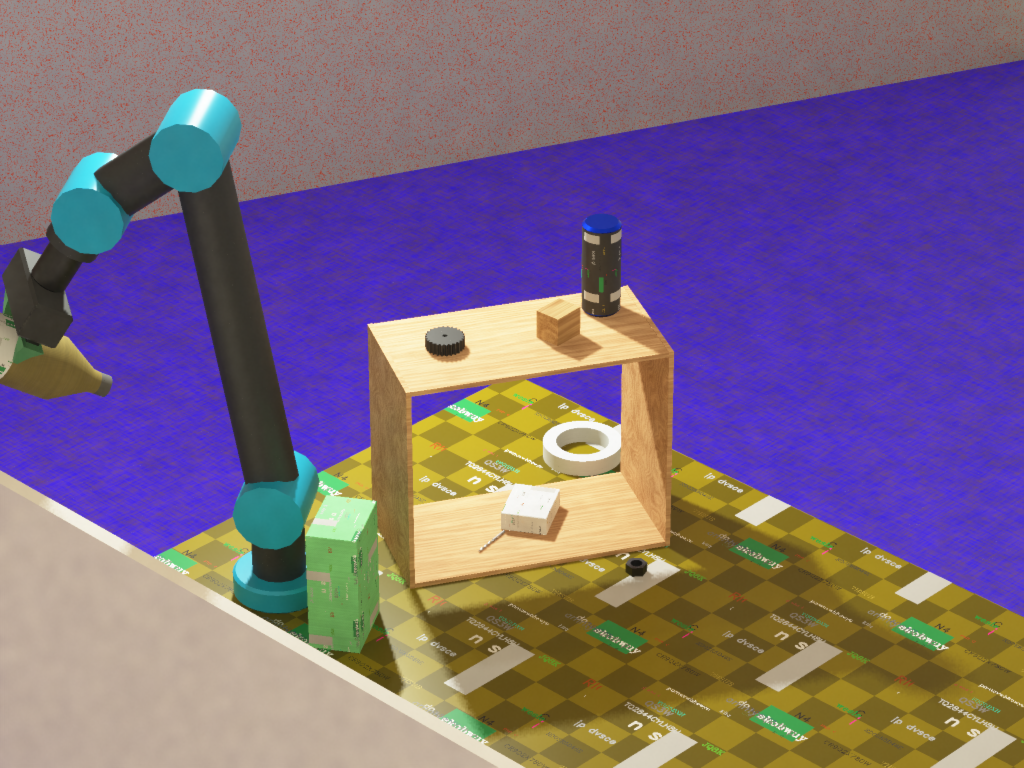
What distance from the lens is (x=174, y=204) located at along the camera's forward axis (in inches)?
297.77

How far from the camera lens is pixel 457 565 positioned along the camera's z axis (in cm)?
497.6

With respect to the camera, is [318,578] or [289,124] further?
[289,124]

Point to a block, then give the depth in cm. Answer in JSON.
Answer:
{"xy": [558, 322], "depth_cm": 487.9}

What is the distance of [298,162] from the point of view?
7.629 meters

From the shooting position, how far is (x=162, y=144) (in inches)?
180.02

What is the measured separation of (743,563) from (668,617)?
0.557 feet

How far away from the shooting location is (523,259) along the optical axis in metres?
7.392

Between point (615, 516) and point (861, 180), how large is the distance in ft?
9.001

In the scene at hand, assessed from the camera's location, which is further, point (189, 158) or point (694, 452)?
point (694, 452)

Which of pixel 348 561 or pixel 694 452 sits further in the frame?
pixel 694 452

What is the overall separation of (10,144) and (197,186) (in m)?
2.839

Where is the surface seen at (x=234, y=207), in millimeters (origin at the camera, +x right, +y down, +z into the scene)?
(-350, -223, 4647)

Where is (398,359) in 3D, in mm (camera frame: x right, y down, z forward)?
(-150, -32, 4866)

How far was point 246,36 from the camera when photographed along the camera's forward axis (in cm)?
744.6

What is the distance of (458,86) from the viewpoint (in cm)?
768.9

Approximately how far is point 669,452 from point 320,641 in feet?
1.783

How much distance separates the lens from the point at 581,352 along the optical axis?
4.881m
